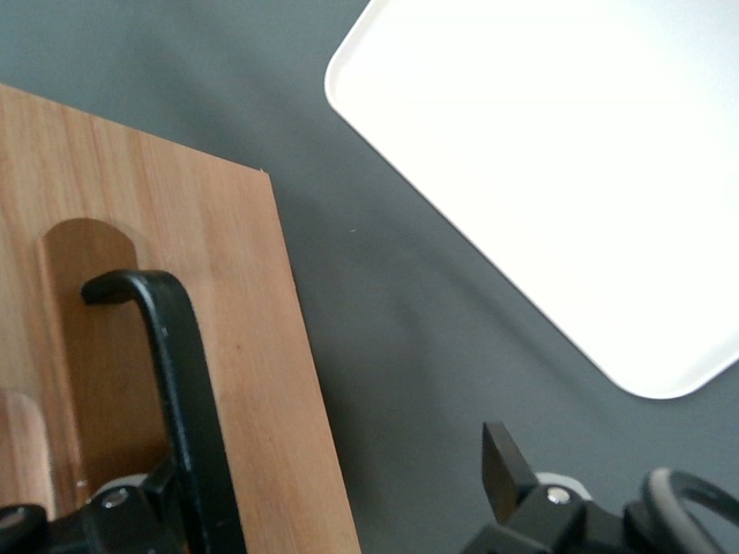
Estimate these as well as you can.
depth of point x=210, y=100
Measure in m. A rough figure will do.
Answer:
0.48 m
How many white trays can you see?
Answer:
There is one white tray.
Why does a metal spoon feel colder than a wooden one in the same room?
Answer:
Metal conducts heat away from your hand faster than wood does.
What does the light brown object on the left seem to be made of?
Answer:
Wood
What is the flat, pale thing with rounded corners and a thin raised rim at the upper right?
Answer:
A white tray
